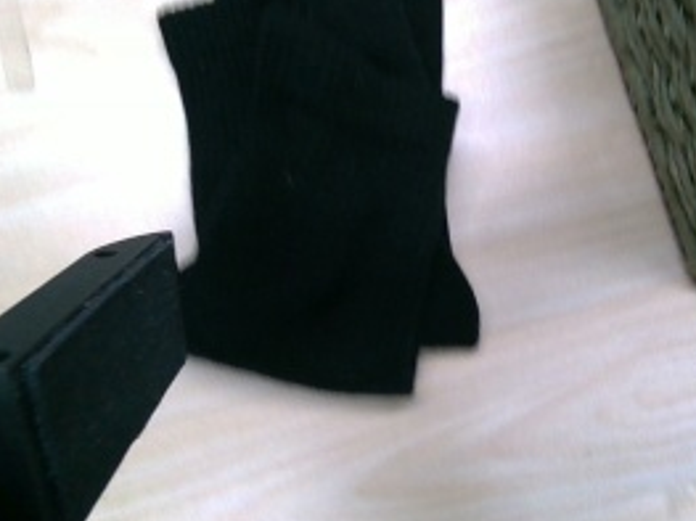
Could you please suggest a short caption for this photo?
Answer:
Folded fabric on a pale surface
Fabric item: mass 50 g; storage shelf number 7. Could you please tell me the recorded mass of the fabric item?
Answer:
The recorded mass of the fabric item is 50 g.
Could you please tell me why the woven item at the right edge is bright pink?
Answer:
The woven item at the right edge is actually a brownish-green colour, not bright pink.
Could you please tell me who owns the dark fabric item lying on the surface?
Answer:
I'm sorry, but the photo can't show who owns it.
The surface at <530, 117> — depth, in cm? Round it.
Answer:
20 centimeters
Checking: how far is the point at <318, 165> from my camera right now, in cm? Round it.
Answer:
20 centimeters
